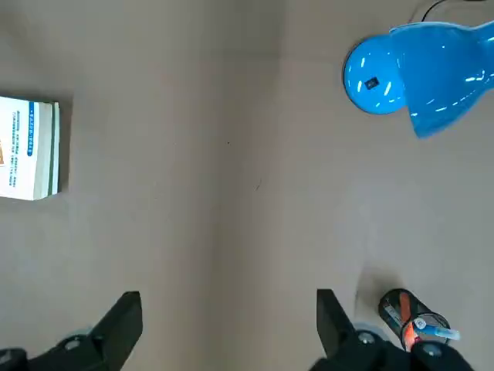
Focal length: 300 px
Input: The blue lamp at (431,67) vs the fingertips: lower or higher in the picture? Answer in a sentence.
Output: The blue lamp at (431,67) is higher in the picture.
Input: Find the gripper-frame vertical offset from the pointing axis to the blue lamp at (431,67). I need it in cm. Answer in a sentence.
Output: In the end effector frame, the vertical misalignment between the approach axis and the blue lamp at (431,67) is 14.1cm up.
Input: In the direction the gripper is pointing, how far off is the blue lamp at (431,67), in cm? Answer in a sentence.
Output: Depth-wise, along the approach, the blue lamp at (431,67) lies in front of the fingers by 10.5cm.
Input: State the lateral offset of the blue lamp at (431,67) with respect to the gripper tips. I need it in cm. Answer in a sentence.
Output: Lining my fingers up with the blue lamp at (431,67) takes a sideways move of 15.8cm to the right.
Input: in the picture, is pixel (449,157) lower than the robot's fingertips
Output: No.
